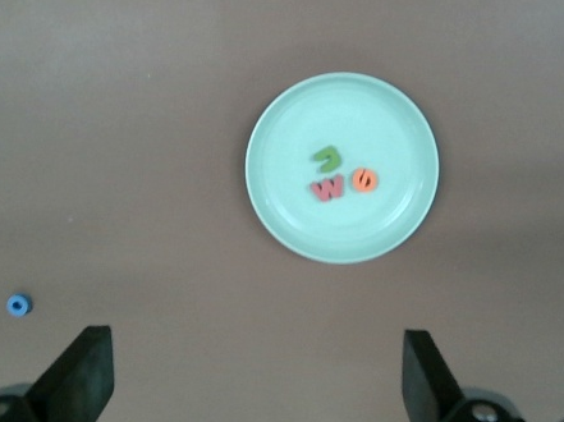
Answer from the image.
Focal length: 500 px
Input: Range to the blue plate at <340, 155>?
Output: 52.4cm
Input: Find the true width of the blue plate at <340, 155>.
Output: 19.7cm
